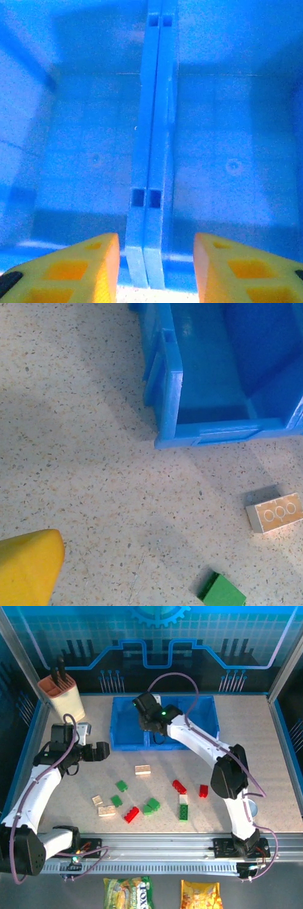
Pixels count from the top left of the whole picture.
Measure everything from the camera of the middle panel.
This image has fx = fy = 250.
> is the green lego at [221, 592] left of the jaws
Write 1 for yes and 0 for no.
0
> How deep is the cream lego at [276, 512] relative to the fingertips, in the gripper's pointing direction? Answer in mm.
153 millimeters.
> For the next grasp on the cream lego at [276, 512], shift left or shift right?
Right.
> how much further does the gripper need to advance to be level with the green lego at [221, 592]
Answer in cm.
8.8 centimeters.
